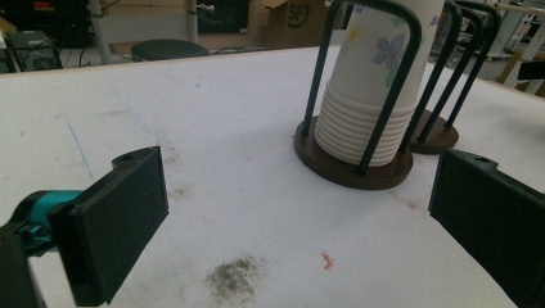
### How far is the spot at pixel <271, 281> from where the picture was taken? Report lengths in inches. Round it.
Approximately 6 in

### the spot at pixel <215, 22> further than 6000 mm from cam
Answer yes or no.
No

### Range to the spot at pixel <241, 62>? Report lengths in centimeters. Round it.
Approximately 45 cm

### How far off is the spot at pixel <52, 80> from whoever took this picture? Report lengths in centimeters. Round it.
Approximately 31 cm

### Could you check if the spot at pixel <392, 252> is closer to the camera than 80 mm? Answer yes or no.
No

